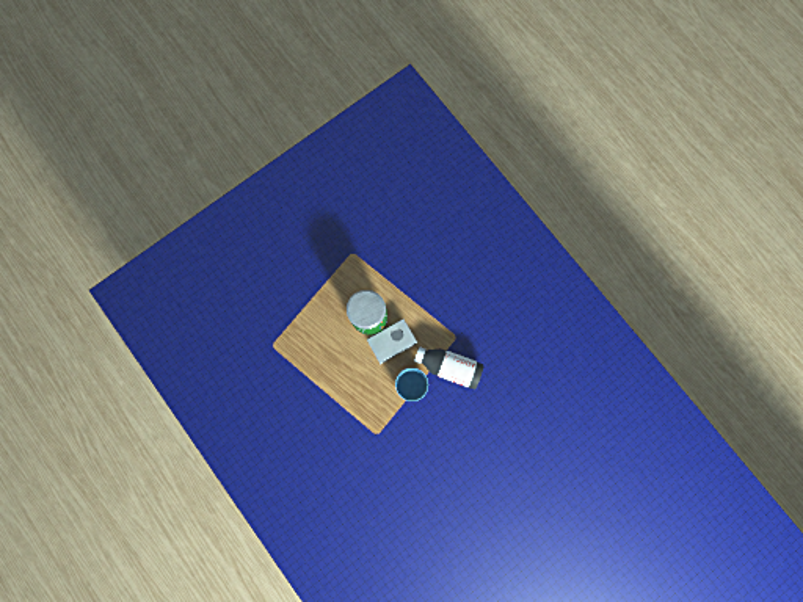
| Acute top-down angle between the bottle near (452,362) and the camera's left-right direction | 20 deg |
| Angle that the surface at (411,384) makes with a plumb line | 90 deg |
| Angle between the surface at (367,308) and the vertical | 90 deg |
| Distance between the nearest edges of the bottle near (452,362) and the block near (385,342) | 1 centimetre |
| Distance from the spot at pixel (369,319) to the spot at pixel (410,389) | 18 centimetres |
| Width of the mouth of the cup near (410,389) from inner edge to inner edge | 6 centimetres |
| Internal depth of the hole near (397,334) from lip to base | 3 centimetres |
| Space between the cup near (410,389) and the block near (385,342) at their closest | 4 centimetres |
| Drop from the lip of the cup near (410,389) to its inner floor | 5 centimetres |
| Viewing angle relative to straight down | 10 deg |
